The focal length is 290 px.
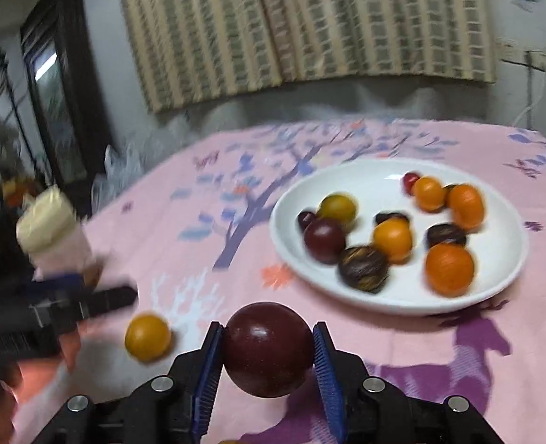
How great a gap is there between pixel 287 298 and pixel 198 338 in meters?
0.08

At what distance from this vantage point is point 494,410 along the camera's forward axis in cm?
10.8

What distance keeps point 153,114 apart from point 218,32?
603 millimetres

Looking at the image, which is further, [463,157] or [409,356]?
[463,157]

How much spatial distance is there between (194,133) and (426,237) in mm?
1265

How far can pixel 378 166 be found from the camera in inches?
14.12

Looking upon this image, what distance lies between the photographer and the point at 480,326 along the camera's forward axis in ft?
0.53

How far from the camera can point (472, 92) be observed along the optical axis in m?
0.80

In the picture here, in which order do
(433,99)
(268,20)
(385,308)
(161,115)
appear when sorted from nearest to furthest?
(385,308)
(268,20)
(433,99)
(161,115)

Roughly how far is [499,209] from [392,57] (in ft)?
2.57

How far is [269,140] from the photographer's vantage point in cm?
61.0

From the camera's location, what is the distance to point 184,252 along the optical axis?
0.32 metres

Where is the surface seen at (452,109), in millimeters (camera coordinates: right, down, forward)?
(659, -439, 871)

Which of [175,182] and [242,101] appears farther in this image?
[242,101]

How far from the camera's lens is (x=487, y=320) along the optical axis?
16.3 centimetres

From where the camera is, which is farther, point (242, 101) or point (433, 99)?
point (242, 101)

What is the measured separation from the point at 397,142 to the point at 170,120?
1155 millimetres

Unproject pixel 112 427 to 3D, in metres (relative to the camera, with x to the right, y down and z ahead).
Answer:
(-0.043, 0.053, 0.054)

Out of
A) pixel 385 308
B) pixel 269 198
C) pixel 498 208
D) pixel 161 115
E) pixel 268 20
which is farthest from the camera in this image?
pixel 161 115

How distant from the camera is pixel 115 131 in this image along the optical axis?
145.0 cm

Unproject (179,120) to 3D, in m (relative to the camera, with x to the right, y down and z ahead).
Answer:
(-0.444, -0.499, 1.293)

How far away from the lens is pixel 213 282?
0.27 meters

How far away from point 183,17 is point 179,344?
4.183ft
